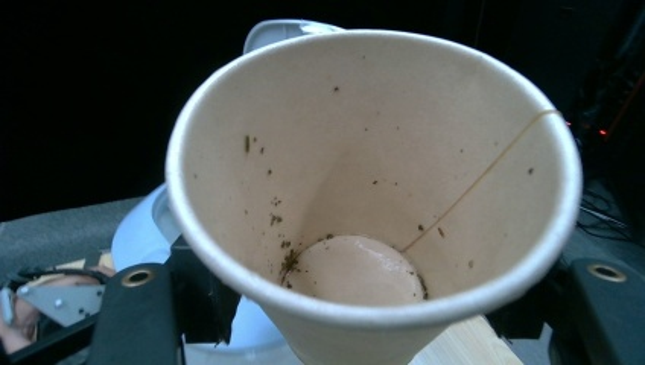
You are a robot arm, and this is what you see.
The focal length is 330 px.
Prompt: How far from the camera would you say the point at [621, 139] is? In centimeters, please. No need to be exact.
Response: 159 centimeters.

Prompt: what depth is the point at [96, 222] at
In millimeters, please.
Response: 1567 millimeters.

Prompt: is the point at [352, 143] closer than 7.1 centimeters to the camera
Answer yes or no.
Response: No.

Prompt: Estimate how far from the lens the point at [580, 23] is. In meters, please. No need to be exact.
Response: 1.36 meters.

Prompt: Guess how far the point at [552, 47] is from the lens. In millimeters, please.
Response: 1438 millimeters.

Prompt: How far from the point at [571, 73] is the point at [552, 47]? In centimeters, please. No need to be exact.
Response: 14 centimeters.

